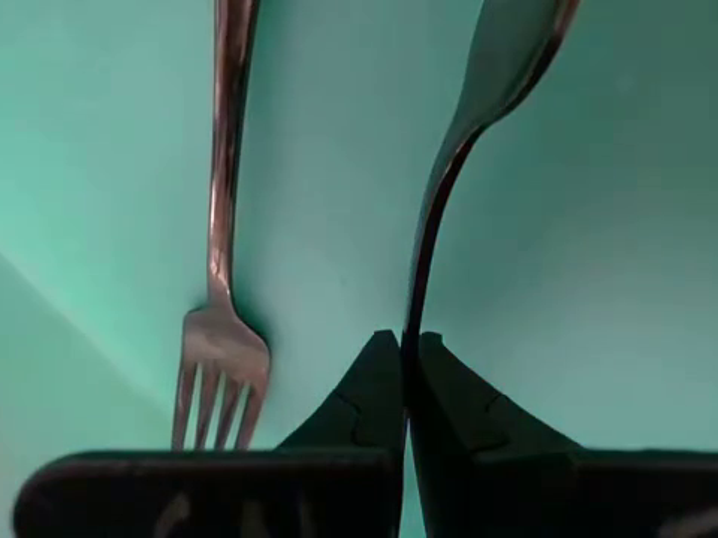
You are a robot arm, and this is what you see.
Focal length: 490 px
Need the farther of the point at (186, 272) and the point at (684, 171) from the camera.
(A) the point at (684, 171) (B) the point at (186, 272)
B

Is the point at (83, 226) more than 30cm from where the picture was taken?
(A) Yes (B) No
B

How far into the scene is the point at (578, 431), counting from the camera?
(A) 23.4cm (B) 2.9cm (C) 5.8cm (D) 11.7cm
D

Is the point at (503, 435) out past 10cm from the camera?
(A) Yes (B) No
B

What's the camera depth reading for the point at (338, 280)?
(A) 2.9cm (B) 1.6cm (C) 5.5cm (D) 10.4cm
D

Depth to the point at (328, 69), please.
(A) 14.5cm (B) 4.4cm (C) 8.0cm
C

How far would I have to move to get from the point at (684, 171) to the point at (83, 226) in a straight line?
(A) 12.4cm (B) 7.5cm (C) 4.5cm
A

